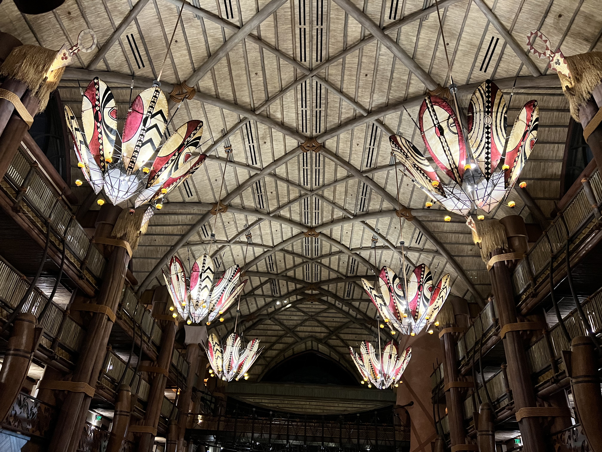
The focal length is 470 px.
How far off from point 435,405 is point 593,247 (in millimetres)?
16432

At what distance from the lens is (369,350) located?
77.8ft

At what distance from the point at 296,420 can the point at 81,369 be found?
1551cm

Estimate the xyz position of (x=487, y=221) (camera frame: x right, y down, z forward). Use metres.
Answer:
(7.19, -0.18, 17.98)

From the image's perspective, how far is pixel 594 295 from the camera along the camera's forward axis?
11.8m

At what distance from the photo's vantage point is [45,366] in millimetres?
16203

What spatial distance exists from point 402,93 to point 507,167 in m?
8.28

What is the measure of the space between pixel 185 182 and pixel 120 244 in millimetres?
4424

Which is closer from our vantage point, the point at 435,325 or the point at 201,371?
the point at 435,325

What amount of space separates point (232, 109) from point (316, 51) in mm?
3785

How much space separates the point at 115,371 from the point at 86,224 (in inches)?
241

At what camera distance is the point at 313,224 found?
986 inches

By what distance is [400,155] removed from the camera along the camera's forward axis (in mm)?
11852

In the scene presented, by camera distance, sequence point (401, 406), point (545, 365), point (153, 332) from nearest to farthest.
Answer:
point (545, 365), point (153, 332), point (401, 406)

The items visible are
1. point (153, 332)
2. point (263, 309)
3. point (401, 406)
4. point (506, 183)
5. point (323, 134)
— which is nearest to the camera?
point (506, 183)

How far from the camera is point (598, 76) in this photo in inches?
424

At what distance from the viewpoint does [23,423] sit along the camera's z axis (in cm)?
1275

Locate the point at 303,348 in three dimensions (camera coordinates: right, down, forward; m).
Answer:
(0.22, 10.36, 39.50)

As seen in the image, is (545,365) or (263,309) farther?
(263,309)

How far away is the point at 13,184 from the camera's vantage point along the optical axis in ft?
40.0

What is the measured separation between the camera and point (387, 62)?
16.4m

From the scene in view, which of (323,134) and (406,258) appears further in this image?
(406,258)

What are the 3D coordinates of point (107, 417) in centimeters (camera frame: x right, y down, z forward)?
(-949, 938, 2281)
